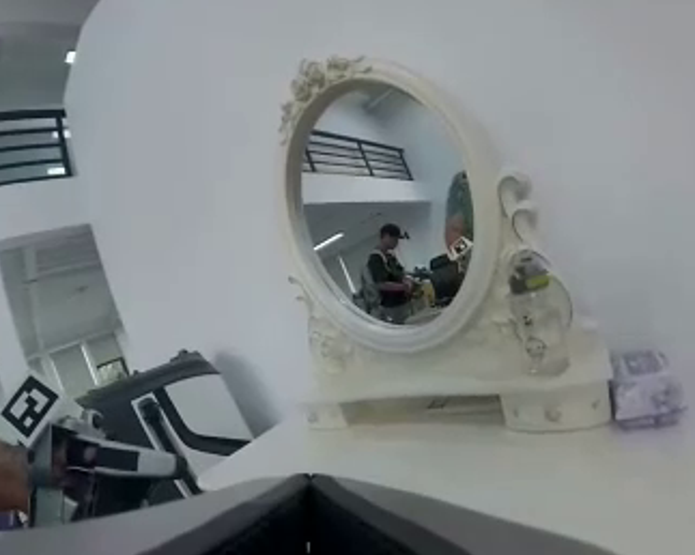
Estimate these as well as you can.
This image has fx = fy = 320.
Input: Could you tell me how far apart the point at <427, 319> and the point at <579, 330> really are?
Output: 32.6 cm
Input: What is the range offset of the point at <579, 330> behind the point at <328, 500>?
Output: 37.8 cm
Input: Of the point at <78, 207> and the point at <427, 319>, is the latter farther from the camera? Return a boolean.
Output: false
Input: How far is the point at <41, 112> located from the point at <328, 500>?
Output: 393.5 cm
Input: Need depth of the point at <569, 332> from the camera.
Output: 45.7 cm
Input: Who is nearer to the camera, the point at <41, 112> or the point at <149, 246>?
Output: the point at <149, 246>
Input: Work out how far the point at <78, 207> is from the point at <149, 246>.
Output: 139.9 cm
